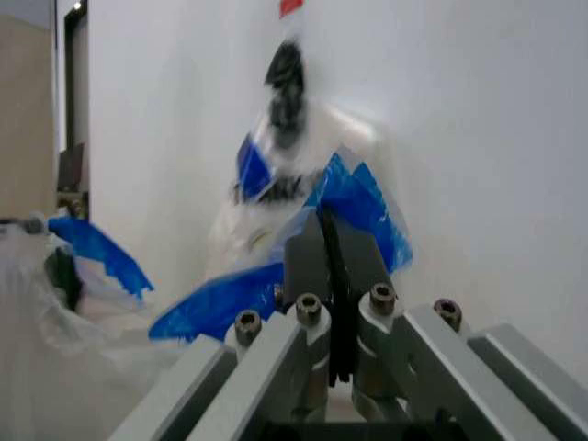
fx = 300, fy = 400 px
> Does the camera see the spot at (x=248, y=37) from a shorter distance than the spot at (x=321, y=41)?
No
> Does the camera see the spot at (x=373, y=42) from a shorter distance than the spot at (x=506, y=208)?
No
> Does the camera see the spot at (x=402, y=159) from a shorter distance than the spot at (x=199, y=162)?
Yes
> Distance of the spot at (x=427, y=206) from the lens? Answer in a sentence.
It's roughly 40.4cm from the lens.
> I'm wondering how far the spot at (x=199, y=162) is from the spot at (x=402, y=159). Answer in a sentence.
I'd say 43.0cm.
